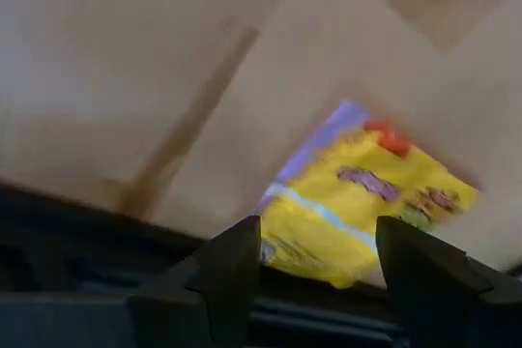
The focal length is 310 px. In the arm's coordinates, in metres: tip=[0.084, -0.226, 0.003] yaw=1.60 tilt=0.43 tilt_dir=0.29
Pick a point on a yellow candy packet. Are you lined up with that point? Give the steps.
Yellow candy packet: pixel (364, 209)
Where the gripper would land: (316, 197)
Gap right in the picture ≈ 0.020 m
Gap up in the picture ≈ -0.008 m
Picture right, in the arm's axes = (cos(yaw), sin(yaw)) = (cos(1.60), sin(1.60)) = (-0.029, 1.000)
Picture up, in the arm's axes = (-sin(yaw), cos(yaw)) = (-1.000, -0.029)
Move = gap right × picture right + gap up × picture up = 0.020 × (-0.029, 1.000) + (-0.008) × (-1.000, -0.029) = (0.007, 0.020) m
Goal = tip + move = (0.084, -0.226) + (0.007, 0.020) = (0.091, -0.206) m
Length of the move = √(0.007² + 0.020²) = 0.021 m
Lined up (within 0.02 m)? 0.021 ≥ 0.02, so no
